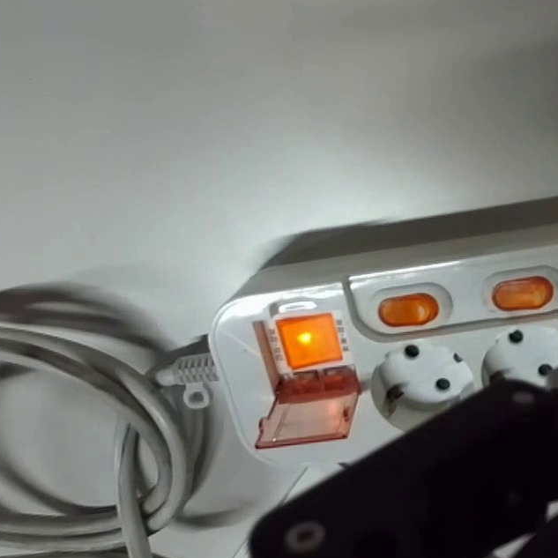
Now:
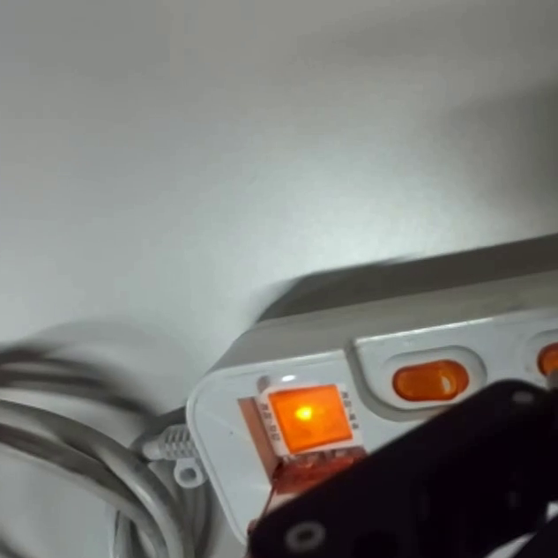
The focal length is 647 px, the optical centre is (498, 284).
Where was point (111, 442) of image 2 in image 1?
[130, 369]
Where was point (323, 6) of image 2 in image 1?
[332, 16]
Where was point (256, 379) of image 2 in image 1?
[268, 305]
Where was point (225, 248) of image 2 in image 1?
[238, 206]
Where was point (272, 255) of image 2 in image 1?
[277, 213]
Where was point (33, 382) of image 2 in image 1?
[58, 320]
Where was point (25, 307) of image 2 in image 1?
[57, 252]
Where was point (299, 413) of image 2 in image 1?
[300, 337]
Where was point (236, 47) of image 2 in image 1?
[260, 43]
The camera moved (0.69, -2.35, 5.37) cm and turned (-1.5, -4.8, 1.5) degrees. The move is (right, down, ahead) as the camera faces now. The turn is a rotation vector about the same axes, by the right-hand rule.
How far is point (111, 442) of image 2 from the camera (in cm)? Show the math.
Match in image 1: (130, 369)
Lens distortion: small
Without the rotation = (130, 369) rotated by (1.5, 4.8, -1.5) degrees = (202, 357)
Shift in x = 202 - 111 = 91 px
Pixels from centre = 202 - 498 = -296 px
Depth = (focal length * move right - pixels from centre * move ahead) / shift = (647 * 0.69 - (-296) * 5.37) / 91 = (446.43 - (-1589.52)) / 91 = 2035.95 / 91 = 22.4 cm
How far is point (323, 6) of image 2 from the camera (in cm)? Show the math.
Match in image 1: (332, 16)
Lens distortion: small
Without the rotation = (332, 16) rotated by (1.5, 4.8, -1.5) degrees = (380, 5)
Shift in x = 380 - 323 = 57 px
Pixels from centre = 380 - 498 = -118 px
Depth = (focal length * move right - pixels from centre * move ahead) / shift = (647 * 0.69 - (-118) * 5.37) / 57 = (446.43 - (-633.66)) / 57 = 1080.09 / 57 = 18.9 cm
